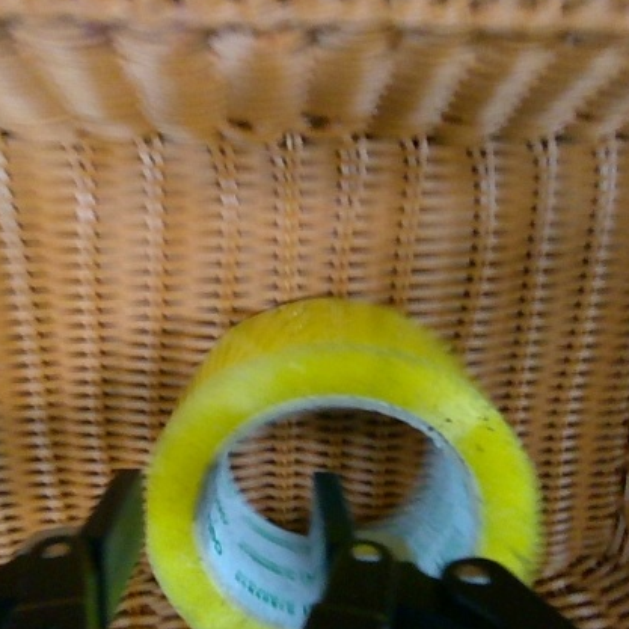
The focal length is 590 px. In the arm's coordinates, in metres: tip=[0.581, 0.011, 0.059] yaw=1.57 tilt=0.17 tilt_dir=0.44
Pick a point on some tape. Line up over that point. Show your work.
Tape: pixel (290, 386)
Spot straight below the gripper: (225, 491)
Offset right in the picture ~ 0.019 m
Offset up in the picture ~ 0.038 m
Picture right, in the arm's axes = (cos(yaw), sin(yaw)) = (cos(1.57), sin(1.57)) = (0.001, 1.000)
Picture up, in the arm's axes = (-sin(yaw), cos(yaw)) = (-1.000, 0.001)
Move = offset right * picture right + offset up * picture up = 0.019 * (0.001, 1.000) + 0.038 * (-1.000, 0.001) = (-0.038, 0.019) m
Goal = tip + move = (0.581, 0.011) + (-0.038, 0.019) = (0.543, 0.030) m
Distance to move = sqrt((-0.038)**2 + 0.019**2) = 0.042 m
Already lined up (within 0.02 m)? 0.042 >= 0.02, so no
